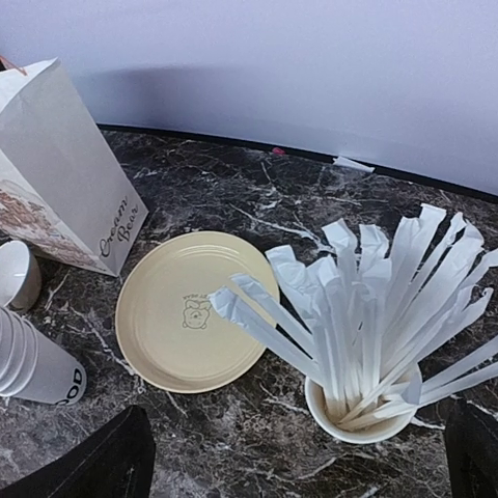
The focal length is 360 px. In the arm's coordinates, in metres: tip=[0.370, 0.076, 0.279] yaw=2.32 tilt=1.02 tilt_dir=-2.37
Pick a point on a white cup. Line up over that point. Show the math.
White cup: at (362, 419)
Where the gripper would land: (314, 447)
Gap right in the picture ≈ 0.038 m
Gap up in the picture ≈ 0.018 m
Picture right, in the arm's axes = (cos(yaw), sin(yaw)) = (cos(2.32), sin(2.32)) = (-0.681, 0.732)
Picture up, in the arm's axes = (-sin(yaw), cos(yaw)) = (-0.732, -0.681)
Move = gap right × picture right + gap up × picture up = 0.038 × (-0.681, 0.732) + 0.018 × (-0.732, -0.681) = (-0.039, 0.016) m
New position = tip + move = (0.370, 0.076) + (-0.039, 0.016) = (0.331, 0.092) m
Distance to move = √((-0.039)² + 0.016²) = 0.042 m
Lined up before moving (within 0.02 m)? 0.042 ≥ 0.02, so no
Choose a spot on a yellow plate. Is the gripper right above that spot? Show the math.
Yellow plate: at (191, 312)
Where the gripper would land: (314, 447)
Gap right in the picture ≈ -0.143 m
Gap up in the picture ≈ 0.149 m
Picture right, in the arm's axes = (cos(yaw), sin(yaw)) = (cos(2.32), sin(2.32)) = (-0.681, 0.732)
Picture up, in the arm's axes = (-sin(yaw), cos(yaw)) = (-0.732, -0.681)
Move = gap right × picture right + gap up × picture up = -0.143 × (-0.681, 0.732) + 0.149 × (-0.732, -0.681) = (-0.012, -0.206) m
New position = tip + move = (0.370, 0.076) + (-0.012, -0.206) = (0.358, -0.130) m
Distance to move = √((-0.012)² + (-0.206)²) = 0.206 m
Lined up (within 0.02 m)? 0.206 ≥ 0.02, so no
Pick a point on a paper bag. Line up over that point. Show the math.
Paper bag: at (56, 176)
Where the gripper would land: (314, 447)
Gap right in the picture ≈ -0.259 m
Gap up in the picture ≈ 0.222 m
Picture right, in the arm's axes = (cos(yaw), sin(yaw)) = (cos(2.32), sin(2.32)) = (-0.681, 0.732)
Picture up, in the arm's axes = (-sin(yaw), cos(yaw)) = (-0.732, -0.681)
Move = gap right × picture right + gap up × picture up = -0.259 × (-0.681, 0.732) + 0.222 × (-0.732, -0.681) = (0.014, -0.341) m
New position = tip + move = (0.370, 0.076) + (0.014, -0.341) = (0.384, -0.265) m
Distance to move = √(0.014² + (-0.341)²) = 0.341 m
Lined up before moving (within 0.02 m)? 0.341 ≥ 0.02, so no
